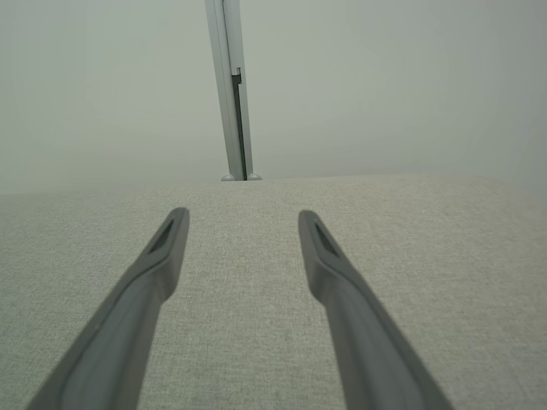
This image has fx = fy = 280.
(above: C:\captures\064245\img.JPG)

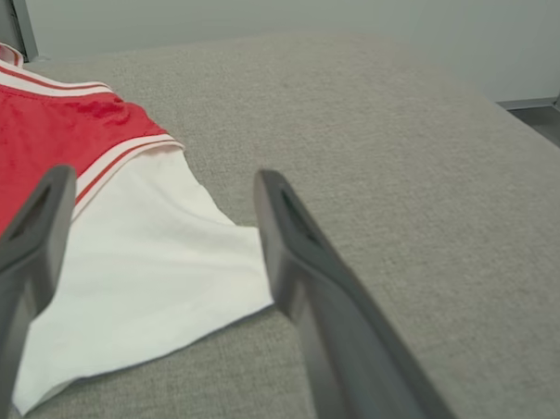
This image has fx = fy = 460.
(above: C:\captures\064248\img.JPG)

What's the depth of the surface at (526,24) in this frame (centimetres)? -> ~78.6 cm
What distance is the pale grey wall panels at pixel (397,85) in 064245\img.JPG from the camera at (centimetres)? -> ~60.3 cm
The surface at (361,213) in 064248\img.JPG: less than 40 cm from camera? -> yes
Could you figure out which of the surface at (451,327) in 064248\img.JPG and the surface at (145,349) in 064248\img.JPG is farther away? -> the surface at (451,327) in 064248\img.JPG
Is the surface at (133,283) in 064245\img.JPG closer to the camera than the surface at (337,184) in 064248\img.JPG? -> yes
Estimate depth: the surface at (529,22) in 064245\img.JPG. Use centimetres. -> ~52.4 cm
